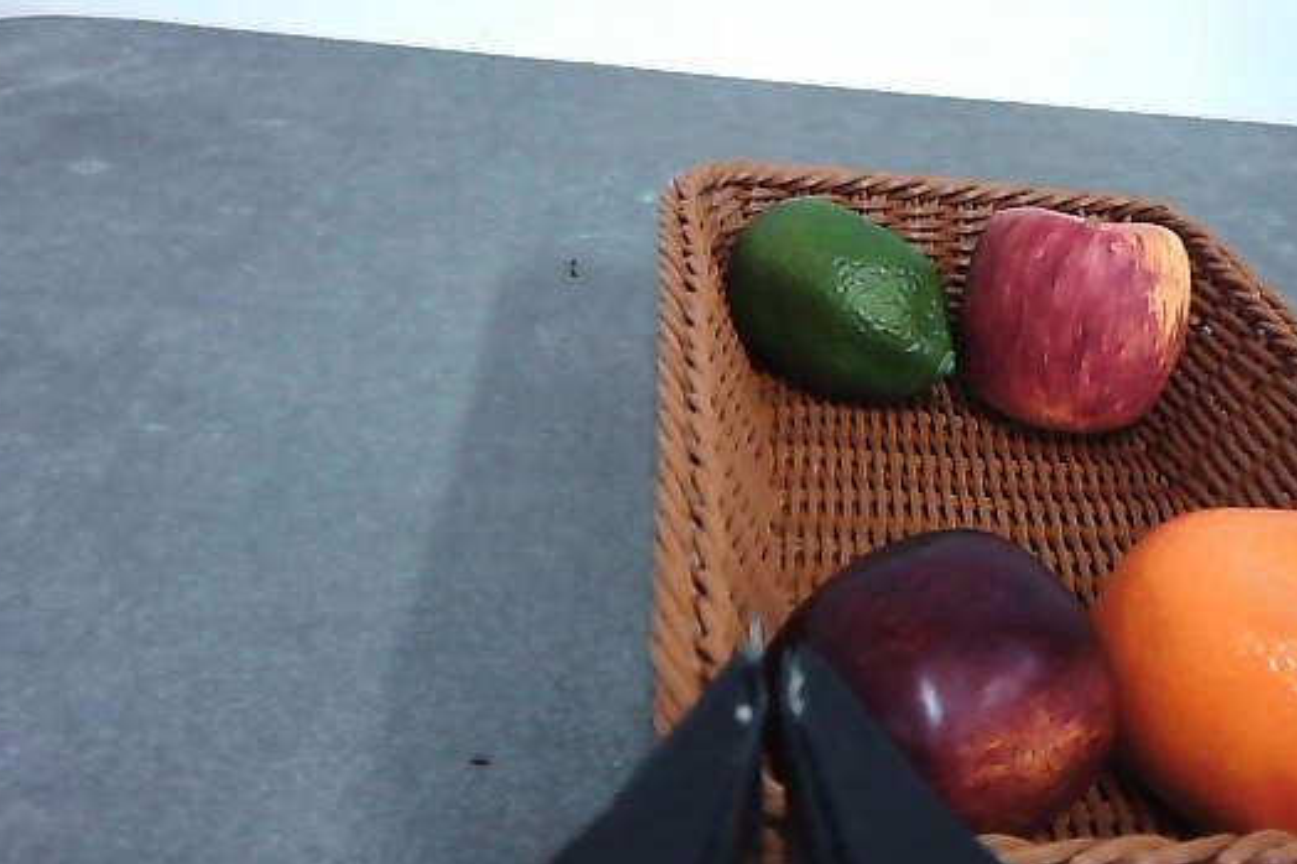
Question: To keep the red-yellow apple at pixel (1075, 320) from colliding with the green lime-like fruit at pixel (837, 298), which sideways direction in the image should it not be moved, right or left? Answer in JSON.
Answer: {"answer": "left"}

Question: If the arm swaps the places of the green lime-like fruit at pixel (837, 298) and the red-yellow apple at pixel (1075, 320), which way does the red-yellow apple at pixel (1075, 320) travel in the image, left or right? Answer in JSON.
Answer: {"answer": "left"}

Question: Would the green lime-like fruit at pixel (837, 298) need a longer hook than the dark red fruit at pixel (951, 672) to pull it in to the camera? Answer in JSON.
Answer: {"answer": "yes"}

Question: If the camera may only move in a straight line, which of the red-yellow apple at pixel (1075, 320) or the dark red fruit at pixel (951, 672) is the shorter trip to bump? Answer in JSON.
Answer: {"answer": "the dark red fruit"}

